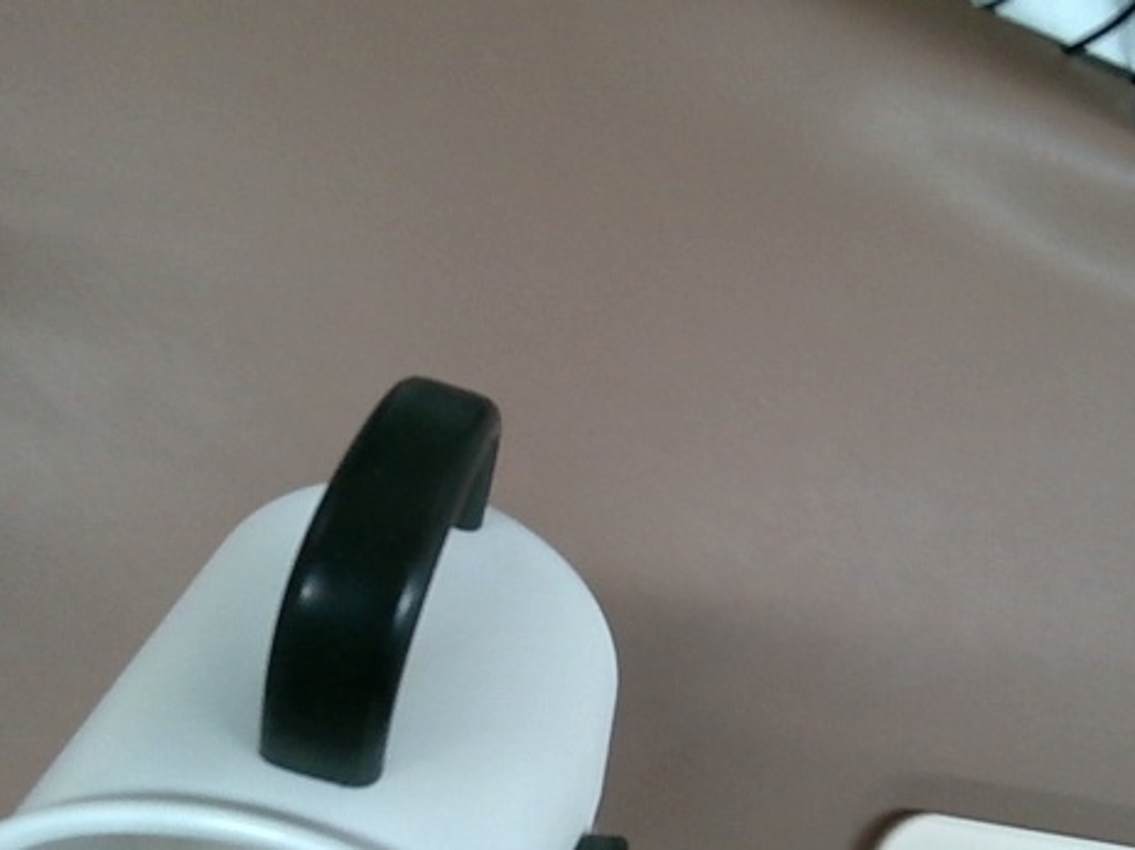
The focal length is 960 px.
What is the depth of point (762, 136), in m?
0.490
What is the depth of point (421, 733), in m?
0.129
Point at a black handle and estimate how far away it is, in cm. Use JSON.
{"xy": [416, 475], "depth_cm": 12.4}
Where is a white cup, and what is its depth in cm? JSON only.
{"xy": [158, 826], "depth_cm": 11.2}
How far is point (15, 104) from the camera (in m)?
0.401
